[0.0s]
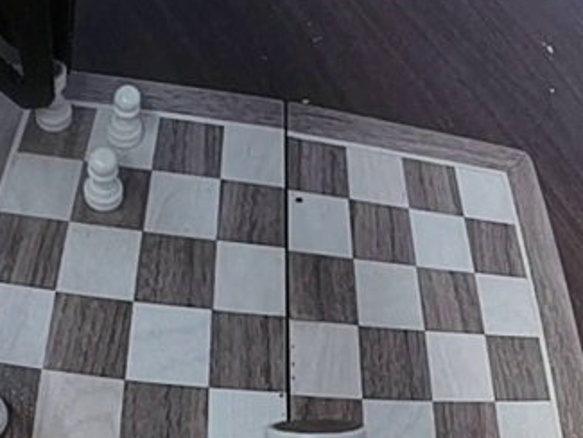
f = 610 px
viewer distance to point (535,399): 24 centimeters
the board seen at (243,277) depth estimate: 24 centimeters
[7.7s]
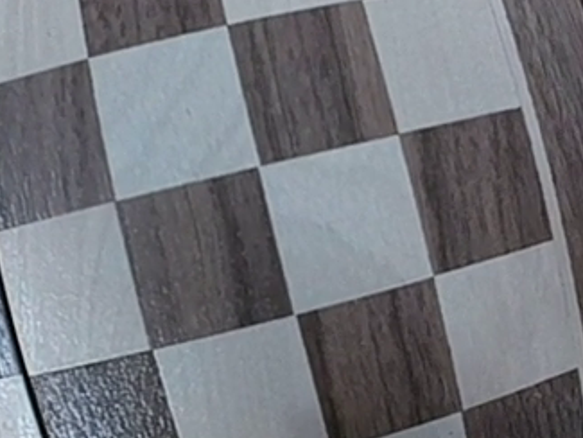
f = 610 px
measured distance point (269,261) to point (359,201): 2 centimeters
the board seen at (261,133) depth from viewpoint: 12 centimeters
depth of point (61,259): 12 centimeters
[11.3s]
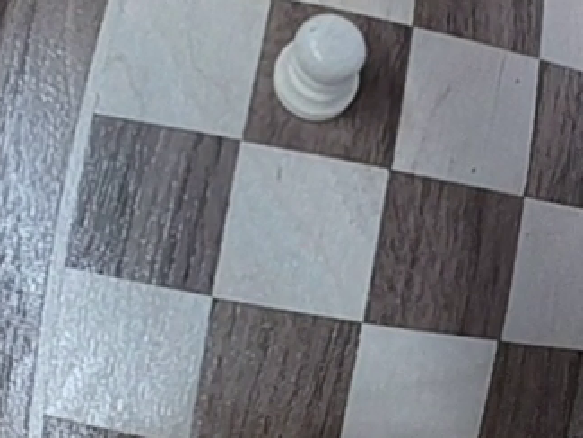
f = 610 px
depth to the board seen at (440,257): 12 centimeters
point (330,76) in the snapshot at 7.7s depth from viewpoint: 12 centimeters
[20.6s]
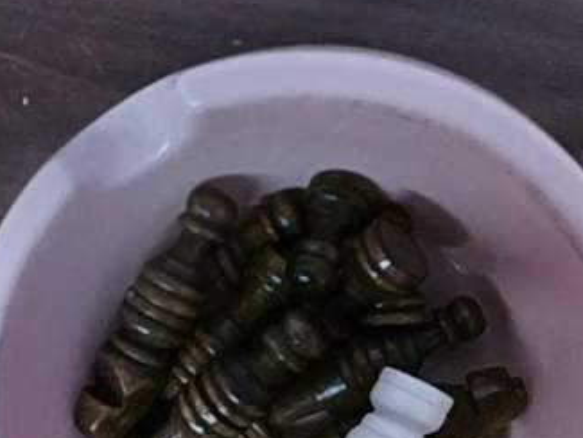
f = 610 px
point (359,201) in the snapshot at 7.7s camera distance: 12 centimeters
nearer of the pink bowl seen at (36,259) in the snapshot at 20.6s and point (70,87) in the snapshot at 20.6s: The pink bowl seen at (36,259) in the snapshot at 20.6s
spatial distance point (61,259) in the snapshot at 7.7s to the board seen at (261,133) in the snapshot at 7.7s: 5 centimeters
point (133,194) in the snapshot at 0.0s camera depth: 24 centimeters
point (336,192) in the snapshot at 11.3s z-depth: 12 centimeters
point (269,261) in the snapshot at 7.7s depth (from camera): 12 centimeters
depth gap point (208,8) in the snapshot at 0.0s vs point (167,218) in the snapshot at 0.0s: 12 centimeters
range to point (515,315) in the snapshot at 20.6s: 13 centimeters
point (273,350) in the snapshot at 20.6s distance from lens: 12 centimeters
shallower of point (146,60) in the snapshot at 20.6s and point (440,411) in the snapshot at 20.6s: Point (440,411) in the snapshot at 20.6s
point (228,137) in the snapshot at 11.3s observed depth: 12 centimeters
